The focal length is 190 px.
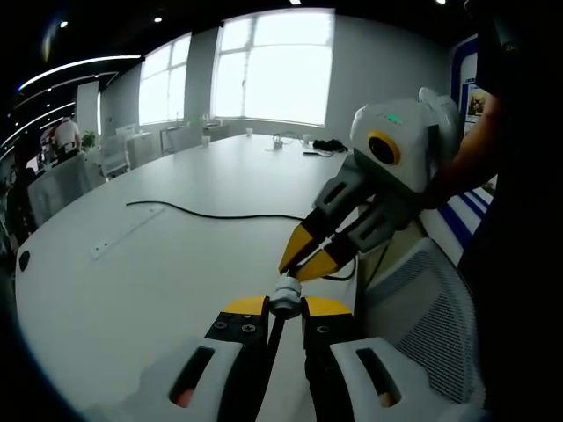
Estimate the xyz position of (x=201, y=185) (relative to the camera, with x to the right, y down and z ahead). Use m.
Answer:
(-0.324, -0.106, 0.675)

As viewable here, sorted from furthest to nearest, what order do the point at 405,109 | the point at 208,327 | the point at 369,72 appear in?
the point at 369,72
the point at 208,327
the point at 405,109

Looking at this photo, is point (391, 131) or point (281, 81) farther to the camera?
point (281, 81)

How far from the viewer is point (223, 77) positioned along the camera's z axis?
2284mm

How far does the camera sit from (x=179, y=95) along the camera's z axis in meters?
2.63

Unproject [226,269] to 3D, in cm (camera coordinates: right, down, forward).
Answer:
(-11.6, 11.3, 34.8)

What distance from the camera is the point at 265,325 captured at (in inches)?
3.18

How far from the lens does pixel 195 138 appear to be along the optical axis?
1398 mm

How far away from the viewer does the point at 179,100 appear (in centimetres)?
268.0

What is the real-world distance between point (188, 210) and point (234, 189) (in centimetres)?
20.4

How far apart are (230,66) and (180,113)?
1.38 metres

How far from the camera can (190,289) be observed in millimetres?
291

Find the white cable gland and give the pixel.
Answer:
(283, 298)

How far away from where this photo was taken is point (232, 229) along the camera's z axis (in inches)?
18.13

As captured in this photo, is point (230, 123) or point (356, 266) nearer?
point (356, 266)

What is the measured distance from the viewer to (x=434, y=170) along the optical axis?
0.327ft

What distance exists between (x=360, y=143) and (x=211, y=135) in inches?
113.22

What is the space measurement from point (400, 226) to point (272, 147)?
137.4 cm
